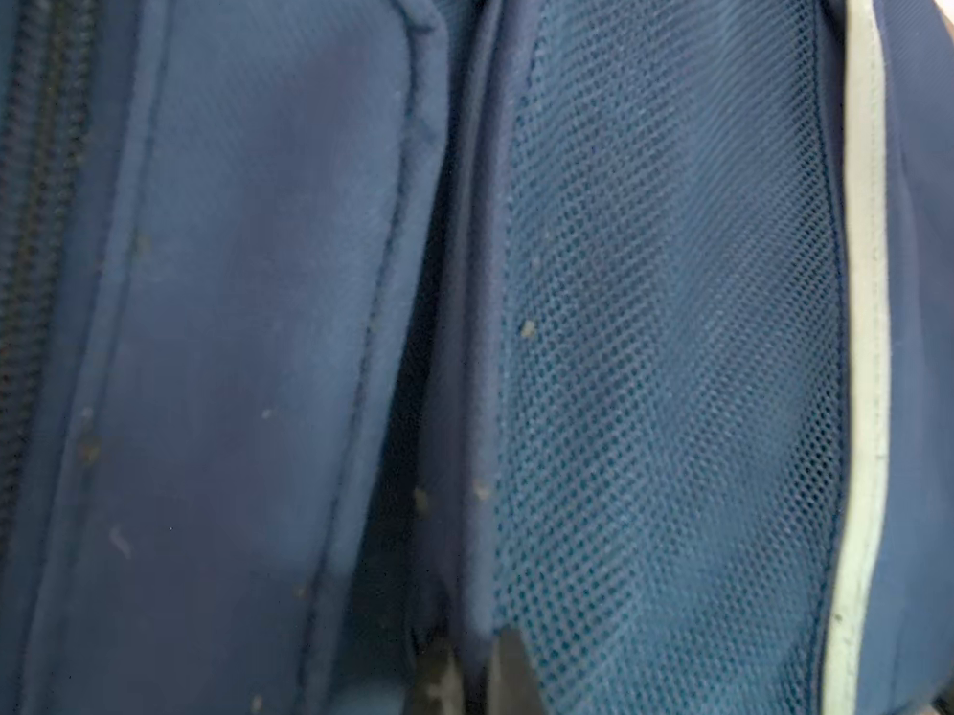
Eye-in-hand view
Are my finger tips less than 100 millimeters off from the bag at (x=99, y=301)? (yes/no)
Yes.

